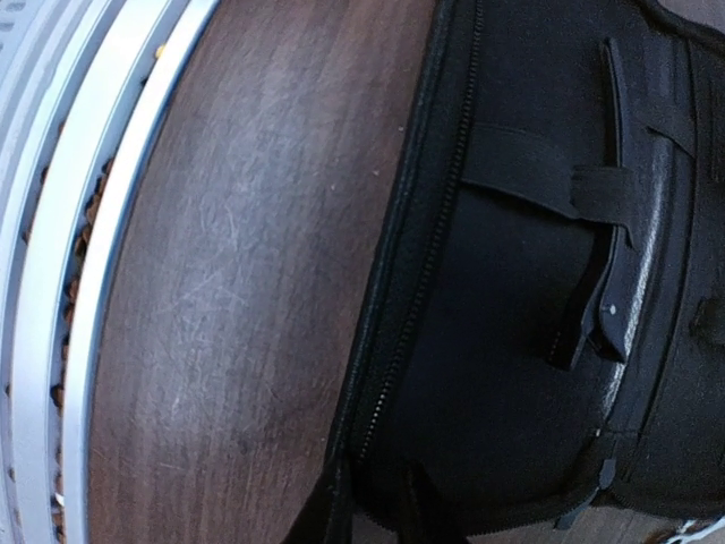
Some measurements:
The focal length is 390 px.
Tell me the distance from the viewpoint to the point at (90, 229). Give it in cm. Round it. -> approx. 11 cm
Determine whether the point at (436, 195) is located at a distance greater than 14 cm from the camera. Answer yes or no. -> no
Give the depth of the point at (193, 110) relative to the camera. Give it in cm. Round it. -> approx. 11 cm
Depth estimate for the point at (314, 341), please. Give it in cm. Round it. -> approx. 11 cm
